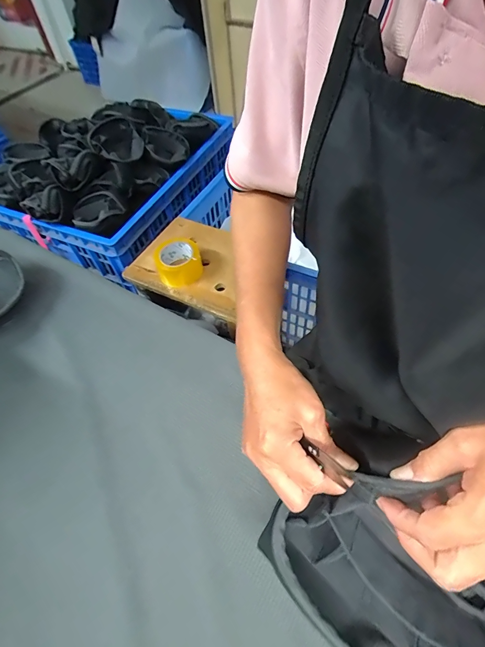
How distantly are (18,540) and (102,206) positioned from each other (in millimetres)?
964

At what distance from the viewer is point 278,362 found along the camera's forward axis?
26.7 centimetres

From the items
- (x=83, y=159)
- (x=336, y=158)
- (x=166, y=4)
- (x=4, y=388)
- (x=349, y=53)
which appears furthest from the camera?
(x=166, y=4)

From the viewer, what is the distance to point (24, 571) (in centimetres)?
38.7

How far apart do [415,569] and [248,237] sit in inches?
12.26

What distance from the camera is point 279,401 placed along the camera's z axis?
0.247 metres

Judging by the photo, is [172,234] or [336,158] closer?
[336,158]

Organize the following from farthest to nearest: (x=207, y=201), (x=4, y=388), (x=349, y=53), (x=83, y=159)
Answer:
1. (x=207, y=201)
2. (x=83, y=159)
3. (x=4, y=388)
4. (x=349, y=53)

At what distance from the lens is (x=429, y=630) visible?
221 millimetres

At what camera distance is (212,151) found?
1.347 metres

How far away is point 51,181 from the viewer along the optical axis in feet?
3.669

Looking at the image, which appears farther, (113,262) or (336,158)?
(113,262)

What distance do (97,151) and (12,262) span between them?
2.402ft

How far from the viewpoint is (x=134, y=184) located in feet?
3.738

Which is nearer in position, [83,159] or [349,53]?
[349,53]

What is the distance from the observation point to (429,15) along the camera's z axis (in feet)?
0.432

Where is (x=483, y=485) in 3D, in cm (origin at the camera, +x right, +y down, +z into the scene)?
(12.5, 8.4, 17.9)

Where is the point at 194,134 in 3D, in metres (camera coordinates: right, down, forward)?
(-0.177, -0.696, 1.273)

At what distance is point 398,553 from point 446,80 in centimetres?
32.6

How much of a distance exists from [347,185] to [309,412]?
15.2cm

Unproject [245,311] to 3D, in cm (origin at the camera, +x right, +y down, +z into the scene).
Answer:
(0.3, -1.0, 29.7)

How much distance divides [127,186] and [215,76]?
52.81 inches

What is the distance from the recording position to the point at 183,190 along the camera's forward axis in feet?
4.238
